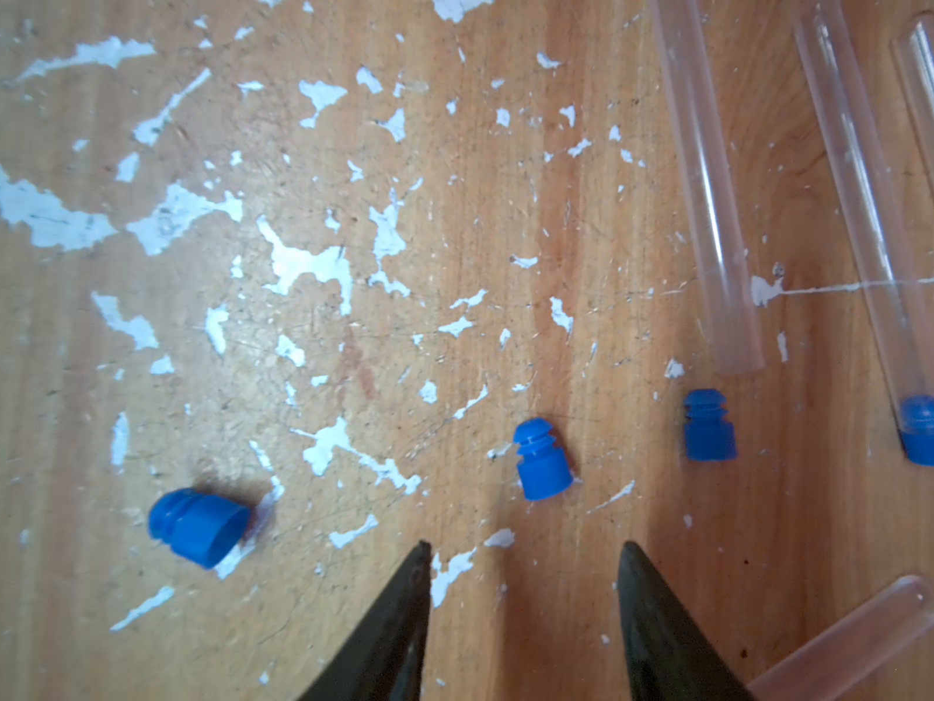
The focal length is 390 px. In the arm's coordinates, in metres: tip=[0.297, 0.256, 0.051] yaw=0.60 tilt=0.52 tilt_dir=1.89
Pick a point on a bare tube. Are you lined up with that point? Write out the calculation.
Bare tube: pixel (844, 637)
Where the gripper would land: (511, 508)
Offset right in the image ≈ 0.127 m
Offset up in the image ≈ -0.050 m
Image right, in the arm's axes = (cos(yaw), sin(yaw)) = (cos(0.60), sin(0.60)) = (0.825, 0.565)
Image up, in the arm's axes = (-sin(yaw), cos(yaw)) = (-0.565, 0.825)
Move = offset right × image right + offset up × image up = 0.127 × (0.825, 0.565) + (-0.050) × (-0.565, 0.825) = (0.133, 0.031) m
Target = tip + move = (0.297, 0.256) + (0.133, 0.031) = (0.430, 0.287) m
Length of the move = √(0.133² + 0.031²) = 0.137 m
Lined up (within 0.02 m)? 0.137 ≥ 0.02, so no
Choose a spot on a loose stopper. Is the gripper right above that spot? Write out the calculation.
Loose stopper: pixel (541, 459)
Where the gripper would land: (511, 508)
Offset right in the image ≈ 0.008 m
Offset up in the image ≈ 0.017 m
Image right, in the arm's axes = (cos(yaw), sin(yaw)) = (cos(0.60), sin(0.60)) = (0.825, 0.565)
Image up, in the arm's axes = (-sin(yaw), cos(yaw)) = (-0.565, 0.825)
Move = offset right × image right + offset up × image up = 0.008 × (0.825, 0.565) + 0.017 × (-0.565, 0.825) = (-0.003, 0.019) m
Target = tip + move = (0.297, 0.256) + (-0.003, 0.019) = (0.294, 0.275) m
Length of the move = √((-0.003)² + 0.019²) = 0.019 m
Lined up (within 0.02 m)? 0.019 < 0.02, so yes
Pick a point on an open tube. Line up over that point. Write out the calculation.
Open tube: pixel (708, 200)
Where the gripper would land: (511, 508)
Offset right in the image ≈ 0.070 m
Offset up in the image ≈ 0.101 m
Image right, in the arm's axes = (cos(yaw), sin(yaw)) = (cos(0.60), sin(0.60)) = (0.825, 0.565)
Image up, in the arm's axes = (-sin(yaw), cos(yaw)) = (-0.565, 0.825)
Move = offset right × image right + offset up × image up = 0.070 × (0.825, 0.565) + 0.101 × (-0.565, 0.825) = (0.001, 0.123) m
Target = tip + move = (0.297, 0.256) + (0.001, 0.123) = (0.298, 0.379) m
Length of the move = √(0.001² + 0.123²) = 0.123 m
Already lined up (within 0.02 m)? 0.123 ≥ 0.02, so no
